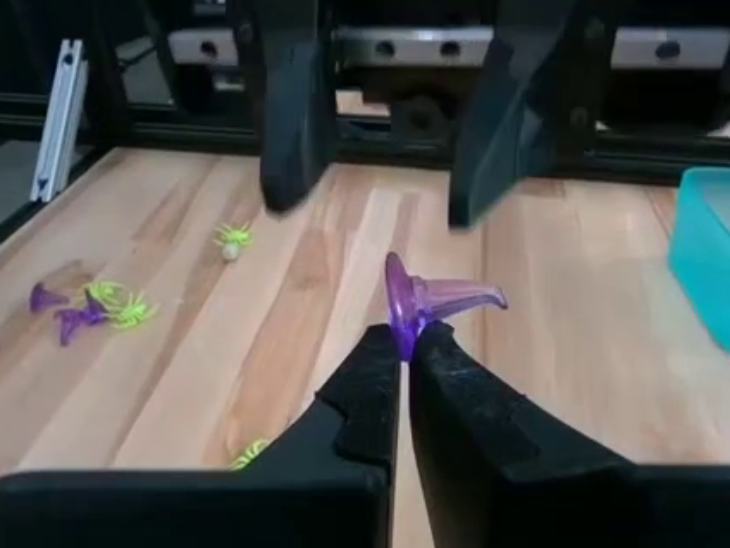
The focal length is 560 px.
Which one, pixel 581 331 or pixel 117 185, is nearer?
pixel 581 331

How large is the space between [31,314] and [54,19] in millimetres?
293

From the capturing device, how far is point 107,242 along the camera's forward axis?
1.423ft

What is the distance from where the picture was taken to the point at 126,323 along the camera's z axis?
0.360 meters

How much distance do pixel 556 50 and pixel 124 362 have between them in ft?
0.974

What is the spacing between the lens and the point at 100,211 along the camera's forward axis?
0.471m

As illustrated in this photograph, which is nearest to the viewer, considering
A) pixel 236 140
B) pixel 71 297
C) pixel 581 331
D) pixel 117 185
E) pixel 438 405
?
pixel 438 405

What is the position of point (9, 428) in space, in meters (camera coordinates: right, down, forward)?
(-0.191, 0.083, 0.297)

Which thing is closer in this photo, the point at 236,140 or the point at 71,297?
the point at 71,297

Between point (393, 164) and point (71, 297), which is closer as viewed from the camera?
point (71, 297)

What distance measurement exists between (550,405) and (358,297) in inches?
5.51

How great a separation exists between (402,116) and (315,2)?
0.054 metres

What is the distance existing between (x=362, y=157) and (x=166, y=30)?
1.197ft

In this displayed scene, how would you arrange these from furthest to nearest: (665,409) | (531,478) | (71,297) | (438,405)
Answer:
(71,297) → (665,409) → (438,405) → (531,478)

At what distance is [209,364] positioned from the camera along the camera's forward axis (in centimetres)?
33.4

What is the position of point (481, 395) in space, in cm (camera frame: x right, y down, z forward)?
(1.6, 1.6, 7.6)

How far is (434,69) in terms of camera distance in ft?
0.558

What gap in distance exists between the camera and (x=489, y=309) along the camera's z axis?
1.215ft

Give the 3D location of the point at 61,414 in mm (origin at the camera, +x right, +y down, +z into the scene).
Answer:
(-167, 77, 304)

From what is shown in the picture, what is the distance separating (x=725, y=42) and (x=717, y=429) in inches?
8.85

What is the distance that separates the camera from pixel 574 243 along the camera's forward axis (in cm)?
42.8

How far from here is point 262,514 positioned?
0.034 meters

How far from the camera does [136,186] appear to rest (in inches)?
19.83
